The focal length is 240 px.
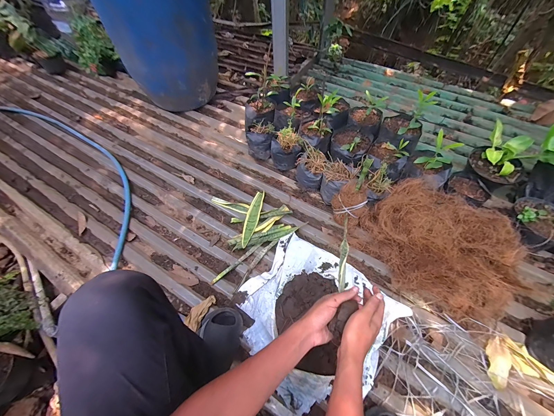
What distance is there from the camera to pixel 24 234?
0.888 meters

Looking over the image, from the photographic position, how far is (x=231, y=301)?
74.4 cm

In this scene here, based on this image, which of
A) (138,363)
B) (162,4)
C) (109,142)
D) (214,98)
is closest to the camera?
(138,363)

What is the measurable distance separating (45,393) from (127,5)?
129.7 cm

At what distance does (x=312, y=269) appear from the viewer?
0.772 m

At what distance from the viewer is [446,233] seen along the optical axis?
67.8cm

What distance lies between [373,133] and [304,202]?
15.24 inches

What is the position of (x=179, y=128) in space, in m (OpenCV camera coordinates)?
(-0.495, -0.407, 1.229)

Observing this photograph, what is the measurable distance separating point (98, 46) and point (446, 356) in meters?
2.016

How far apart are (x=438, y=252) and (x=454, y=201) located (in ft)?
0.610

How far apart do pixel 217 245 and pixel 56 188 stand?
749mm

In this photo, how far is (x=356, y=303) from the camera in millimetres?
471

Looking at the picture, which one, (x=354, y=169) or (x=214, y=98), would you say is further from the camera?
(x=214, y=98)

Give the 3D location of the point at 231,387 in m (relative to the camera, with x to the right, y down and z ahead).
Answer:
(-0.068, 0.265, 0.358)

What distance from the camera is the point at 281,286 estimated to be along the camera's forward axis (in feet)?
2.324

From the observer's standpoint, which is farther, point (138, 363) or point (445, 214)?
point (445, 214)

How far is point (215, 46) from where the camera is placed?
117.2 cm

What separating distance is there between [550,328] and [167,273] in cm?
106.9

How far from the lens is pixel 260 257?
32.30 inches

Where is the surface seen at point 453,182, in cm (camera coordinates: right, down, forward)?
(63.9, -9.2, 87.3)

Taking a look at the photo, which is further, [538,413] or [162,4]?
[162,4]

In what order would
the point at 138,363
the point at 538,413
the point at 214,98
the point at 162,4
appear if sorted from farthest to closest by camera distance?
the point at 214,98 → the point at 162,4 → the point at 538,413 → the point at 138,363

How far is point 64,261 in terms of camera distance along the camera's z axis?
0.830 metres
